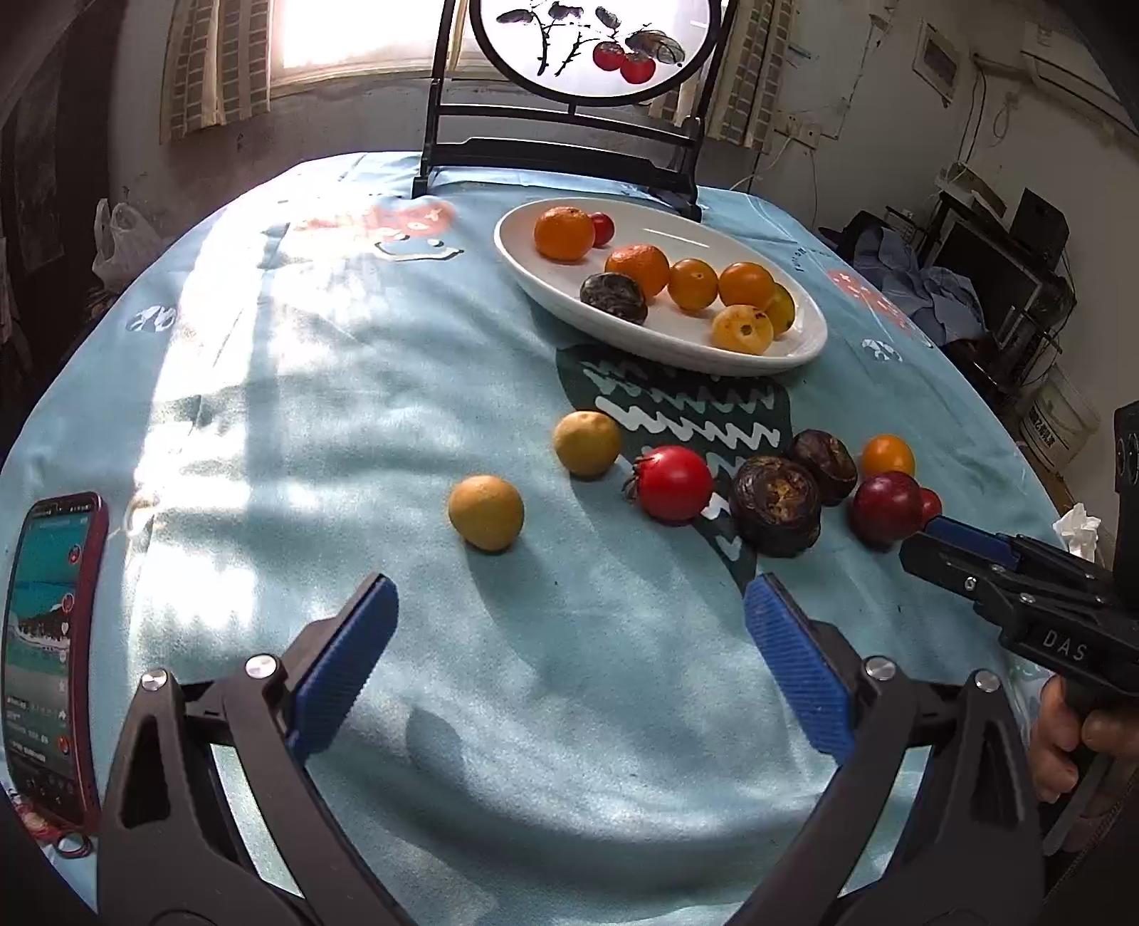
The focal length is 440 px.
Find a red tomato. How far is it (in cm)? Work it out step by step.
Pixel: (673, 483)
Opposite edges: (641, 455), (701, 510)
Span in pixels = sqrt((701 - 641)**2 + (510 - 455)**2) = 81 px
True span ~ 3.3 cm
Depth = focal length * true span / span in pixels = 440 * 3.3 / 81 = 17.9 cm
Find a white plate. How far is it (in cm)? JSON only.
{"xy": [542, 289], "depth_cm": 22.6}
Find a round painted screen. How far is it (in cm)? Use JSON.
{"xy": [563, 154], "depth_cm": 46.9}
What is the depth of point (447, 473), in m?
0.174
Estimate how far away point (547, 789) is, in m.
0.099
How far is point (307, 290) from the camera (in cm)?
24.1
